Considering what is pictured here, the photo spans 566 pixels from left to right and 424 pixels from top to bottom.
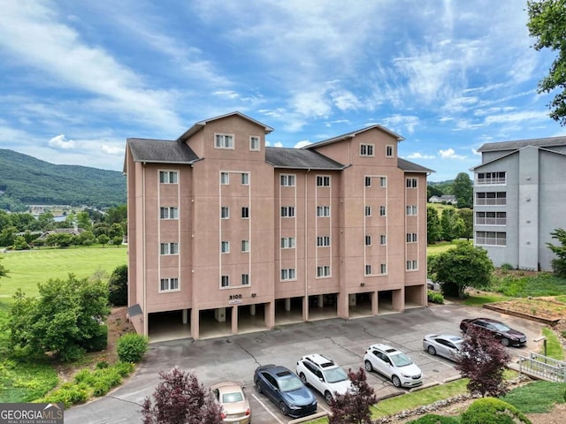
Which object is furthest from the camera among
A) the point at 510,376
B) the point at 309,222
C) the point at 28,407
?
the point at 309,222

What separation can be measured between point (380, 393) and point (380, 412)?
209cm

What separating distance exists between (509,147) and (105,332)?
55.2 metres

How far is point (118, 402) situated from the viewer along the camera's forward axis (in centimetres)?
1767

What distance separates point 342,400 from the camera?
38.7 ft

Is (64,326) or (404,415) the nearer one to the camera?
(404,415)

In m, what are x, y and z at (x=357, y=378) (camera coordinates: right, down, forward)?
(2.44, 5.44, 11.82)

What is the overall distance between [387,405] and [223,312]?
17.0 metres

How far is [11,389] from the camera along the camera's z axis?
18.6 metres

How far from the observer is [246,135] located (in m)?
28.1

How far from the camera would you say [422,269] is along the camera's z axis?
35156 mm

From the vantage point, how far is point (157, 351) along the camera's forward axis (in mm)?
24562

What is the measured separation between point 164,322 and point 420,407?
21260 millimetres

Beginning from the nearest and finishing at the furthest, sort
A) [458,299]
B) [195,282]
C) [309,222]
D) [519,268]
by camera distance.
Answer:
1. [195,282]
2. [309,222]
3. [458,299]
4. [519,268]

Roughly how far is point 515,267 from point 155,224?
1870 inches

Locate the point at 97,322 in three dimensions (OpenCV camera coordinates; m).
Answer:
(-12.69, 7.60, 24.80)

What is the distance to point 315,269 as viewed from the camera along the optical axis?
31469mm

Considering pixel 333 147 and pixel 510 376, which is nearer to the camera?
pixel 510 376

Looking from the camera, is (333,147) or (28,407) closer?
(28,407)

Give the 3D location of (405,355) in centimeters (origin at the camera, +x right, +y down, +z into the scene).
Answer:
(754, 885, 2230)

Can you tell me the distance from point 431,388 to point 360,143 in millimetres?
20111

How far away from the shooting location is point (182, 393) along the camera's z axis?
34.3 ft

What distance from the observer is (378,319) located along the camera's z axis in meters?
31.7
